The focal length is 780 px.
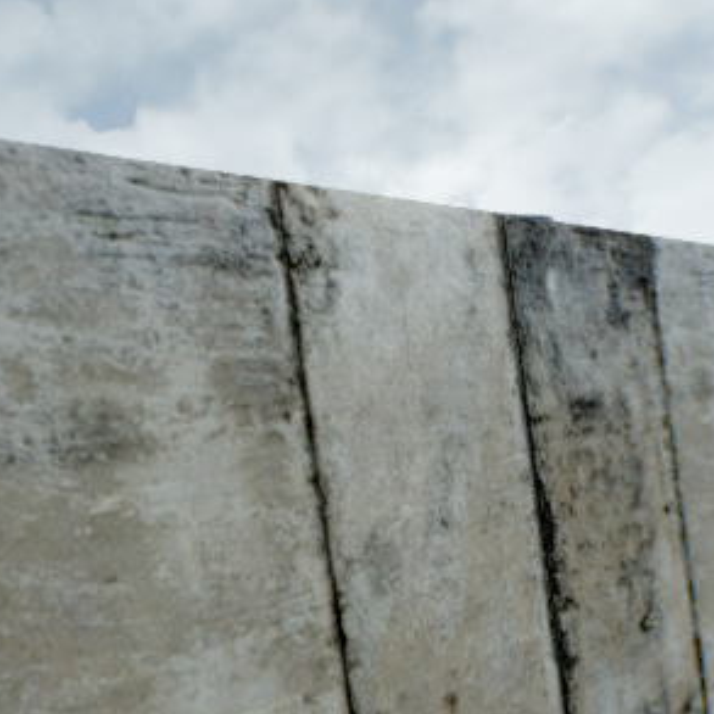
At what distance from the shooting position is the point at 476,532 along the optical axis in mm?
3134

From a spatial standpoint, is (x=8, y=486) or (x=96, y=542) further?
(x=96, y=542)

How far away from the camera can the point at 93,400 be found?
6.85 feet

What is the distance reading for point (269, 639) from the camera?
2329mm

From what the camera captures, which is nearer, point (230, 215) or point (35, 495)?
point (35, 495)

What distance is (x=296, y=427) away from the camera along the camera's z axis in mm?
2586

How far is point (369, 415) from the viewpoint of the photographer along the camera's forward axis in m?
2.84

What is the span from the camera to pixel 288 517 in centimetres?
248

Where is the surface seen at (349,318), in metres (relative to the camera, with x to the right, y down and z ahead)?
(-0.04, -0.12, 2.86)

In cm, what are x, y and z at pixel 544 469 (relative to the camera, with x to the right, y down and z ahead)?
(80, 51, 353)

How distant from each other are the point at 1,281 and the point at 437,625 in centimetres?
194

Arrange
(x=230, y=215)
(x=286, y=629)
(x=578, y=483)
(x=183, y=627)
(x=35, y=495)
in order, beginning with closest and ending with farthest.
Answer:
(x=35, y=495) < (x=183, y=627) < (x=286, y=629) < (x=230, y=215) < (x=578, y=483)

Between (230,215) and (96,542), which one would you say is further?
(230,215)

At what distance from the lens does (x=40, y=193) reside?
6.95ft

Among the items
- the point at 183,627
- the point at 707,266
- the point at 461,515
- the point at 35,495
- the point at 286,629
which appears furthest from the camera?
the point at 707,266

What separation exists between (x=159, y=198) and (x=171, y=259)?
0.60 ft

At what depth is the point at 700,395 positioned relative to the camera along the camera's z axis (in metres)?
4.68

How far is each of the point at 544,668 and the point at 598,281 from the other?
73.8 inches

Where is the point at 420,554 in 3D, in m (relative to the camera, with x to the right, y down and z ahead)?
(0.23, 0.74, 2.88)

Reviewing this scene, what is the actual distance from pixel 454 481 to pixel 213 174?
145cm

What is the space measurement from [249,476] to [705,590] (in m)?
3.08

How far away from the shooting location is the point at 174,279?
7.77ft

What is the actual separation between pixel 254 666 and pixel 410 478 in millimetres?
963
